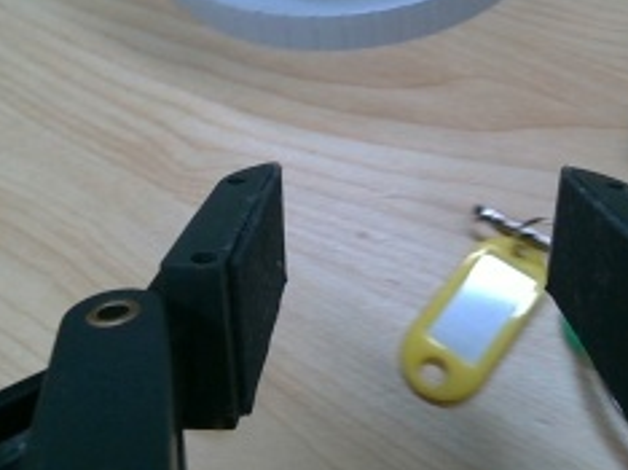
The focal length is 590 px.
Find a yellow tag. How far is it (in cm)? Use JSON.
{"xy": [468, 315], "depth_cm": 14.8}
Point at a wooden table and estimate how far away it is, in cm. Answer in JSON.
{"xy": [6, 138], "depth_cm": 19.4}
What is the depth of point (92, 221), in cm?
17.3
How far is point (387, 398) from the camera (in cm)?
13.9
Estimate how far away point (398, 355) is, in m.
0.14
